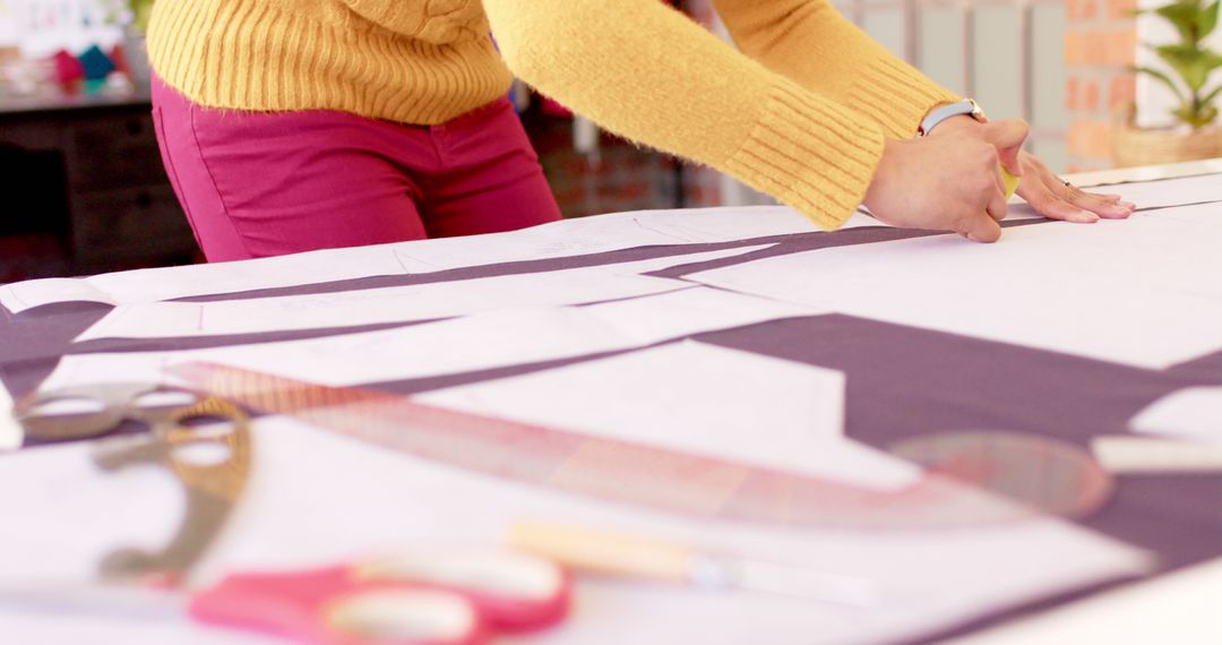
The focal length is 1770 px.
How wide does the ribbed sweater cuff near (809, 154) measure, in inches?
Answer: About 3.4 inches
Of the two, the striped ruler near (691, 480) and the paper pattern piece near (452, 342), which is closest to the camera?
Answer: The striped ruler
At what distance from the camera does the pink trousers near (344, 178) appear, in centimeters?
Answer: About 150.8 centimeters
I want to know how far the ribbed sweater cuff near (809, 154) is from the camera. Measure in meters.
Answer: About 1.202 meters
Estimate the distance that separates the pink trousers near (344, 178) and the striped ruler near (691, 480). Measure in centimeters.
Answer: About 76.2 centimeters
